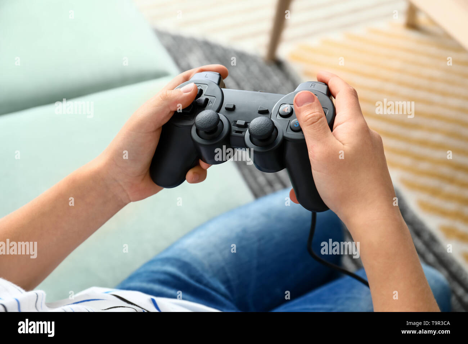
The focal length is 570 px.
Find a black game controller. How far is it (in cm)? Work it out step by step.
Pixel: (239, 132)
Opposite edges: (162, 132), (331, 127)
Size in pixels = √((331 - 162)² + (132 - 127)²) = 169 px
True size ≈ 14.9 cm
Depth = focal length × true size / size in pixels = 570 × 14.9 / 169 = 50.3 cm
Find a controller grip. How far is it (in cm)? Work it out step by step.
Pixel: (302, 176)
Opposite edges: (290, 141), (316, 211)
Size in pixels = √((316 - 290)² + (211 - 141)²) = 75 px
True size ≈ 6.5 cm
Depth = focal length × true size / size in pixels = 570 × 6.5 / 75 = 49.4 cm
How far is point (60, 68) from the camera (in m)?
0.698
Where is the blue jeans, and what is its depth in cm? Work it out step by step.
Pixel: (261, 264)
Opposite edges: (123, 281), (444, 278)
Size in pixels = √((444 - 123)² + (281 - 278)²) = 321 px
True size ≈ 33.4 cm
Depth = focal length × true size / size in pixels = 570 × 33.4 / 321 = 59.3 cm
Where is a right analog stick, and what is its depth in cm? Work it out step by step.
Pixel: (262, 131)
Opposite edges: (257, 117), (266, 145)
Size in pixels = √((266 - 257)² + (145 - 117)²) = 29 px
True size ≈ 2.5 cm
Depth = focal length × true size / size in pixels = 570 × 2.5 / 29 = 49.1 cm
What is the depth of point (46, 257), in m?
0.514
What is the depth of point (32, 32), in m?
0.707
